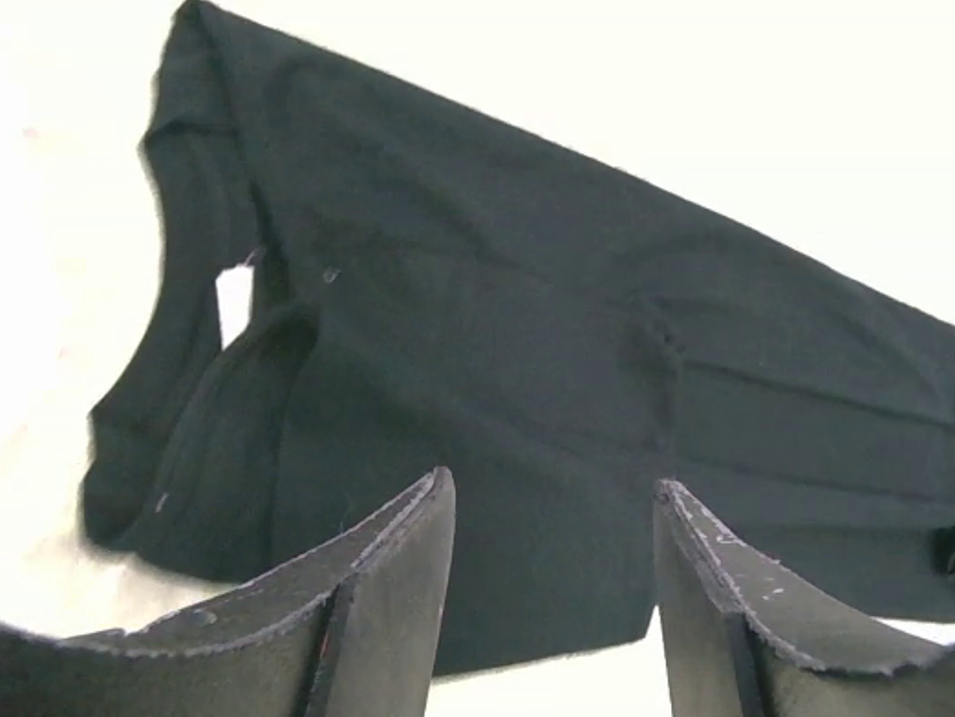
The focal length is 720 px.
**i need the depth for the black cloth at (483,302)
No need to be exact. Answer in a sentence.**
That's 0.38 m.

**Need to know: does aligning with the black cloth at (483,302) require a leftward move of the jaws?**
yes

